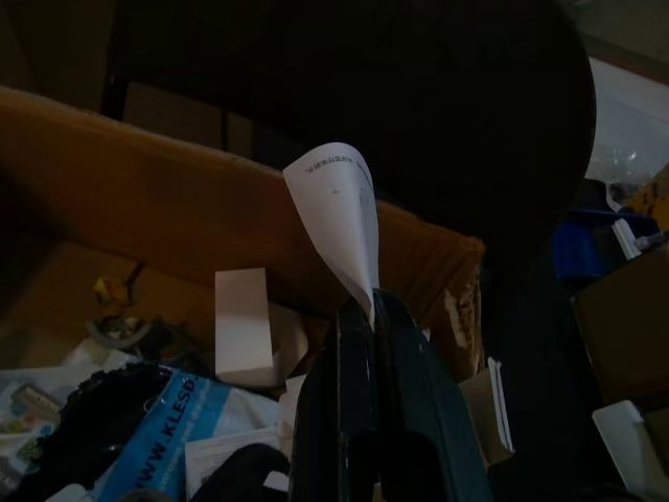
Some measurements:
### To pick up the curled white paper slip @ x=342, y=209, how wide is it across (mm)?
16 mm

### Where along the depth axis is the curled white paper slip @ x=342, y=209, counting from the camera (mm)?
98 mm

